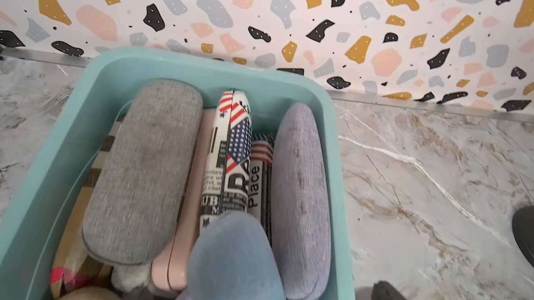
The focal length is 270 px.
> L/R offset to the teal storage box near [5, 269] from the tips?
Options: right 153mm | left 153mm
left 153mm
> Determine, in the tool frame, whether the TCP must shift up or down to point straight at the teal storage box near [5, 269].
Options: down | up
down
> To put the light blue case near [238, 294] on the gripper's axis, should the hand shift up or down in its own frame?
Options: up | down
down
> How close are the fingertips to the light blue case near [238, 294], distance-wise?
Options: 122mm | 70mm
70mm
